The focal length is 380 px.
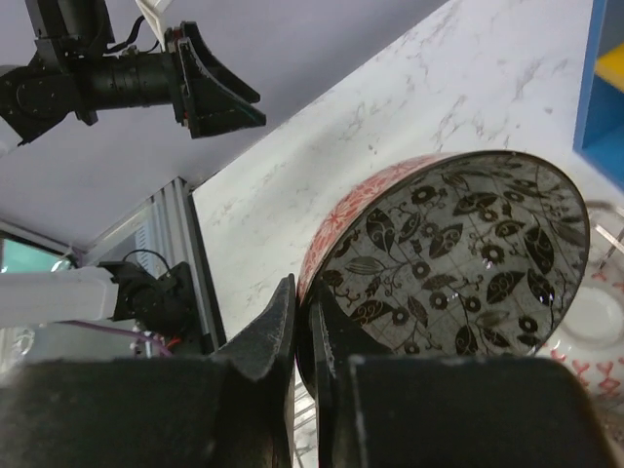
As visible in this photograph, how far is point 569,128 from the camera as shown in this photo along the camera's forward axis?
0.450 m

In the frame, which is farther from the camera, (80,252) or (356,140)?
(80,252)

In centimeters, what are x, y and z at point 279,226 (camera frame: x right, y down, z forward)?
(-4.9, -1.3, 60.6)

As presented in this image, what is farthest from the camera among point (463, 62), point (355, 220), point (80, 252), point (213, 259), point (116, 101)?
point (80, 252)

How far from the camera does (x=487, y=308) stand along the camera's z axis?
178 mm

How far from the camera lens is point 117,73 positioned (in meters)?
0.386

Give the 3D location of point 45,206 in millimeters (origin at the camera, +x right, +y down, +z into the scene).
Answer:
(-521, -56, 742)

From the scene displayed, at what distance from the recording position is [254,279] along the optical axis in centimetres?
58.5

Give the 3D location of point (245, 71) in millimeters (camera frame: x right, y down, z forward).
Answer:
(-115, -289, 672)

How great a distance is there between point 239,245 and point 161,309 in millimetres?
158

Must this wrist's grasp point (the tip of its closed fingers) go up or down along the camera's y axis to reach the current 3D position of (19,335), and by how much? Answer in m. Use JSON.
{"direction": "down", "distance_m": 0.197}

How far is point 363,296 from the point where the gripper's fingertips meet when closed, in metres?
0.036

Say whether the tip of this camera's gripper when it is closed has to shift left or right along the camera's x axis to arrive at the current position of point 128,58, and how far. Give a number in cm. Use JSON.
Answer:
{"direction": "left", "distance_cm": 18.6}

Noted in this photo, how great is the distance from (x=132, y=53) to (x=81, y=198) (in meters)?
0.467

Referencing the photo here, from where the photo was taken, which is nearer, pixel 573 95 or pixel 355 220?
pixel 355 220

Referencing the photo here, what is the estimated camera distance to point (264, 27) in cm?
62.5

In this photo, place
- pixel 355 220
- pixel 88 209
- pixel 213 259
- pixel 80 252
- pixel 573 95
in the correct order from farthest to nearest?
pixel 80 252 > pixel 88 209 > pixel 213 259 > pixel 573 95 > pixel 355 220

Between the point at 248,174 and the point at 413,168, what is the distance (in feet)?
1.941

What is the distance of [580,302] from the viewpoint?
0.306 metres

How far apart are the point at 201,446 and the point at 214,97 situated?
421 mm

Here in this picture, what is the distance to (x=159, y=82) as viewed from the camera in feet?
1.290

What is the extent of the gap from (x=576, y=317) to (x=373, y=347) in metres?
0.301

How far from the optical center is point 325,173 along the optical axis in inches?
23.81

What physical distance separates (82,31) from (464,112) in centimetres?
46.4

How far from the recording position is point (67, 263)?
2.736 ft

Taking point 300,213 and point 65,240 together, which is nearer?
point 300,213

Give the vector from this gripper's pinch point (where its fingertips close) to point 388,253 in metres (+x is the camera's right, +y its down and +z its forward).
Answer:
(0.038, -0.012, 0.026)
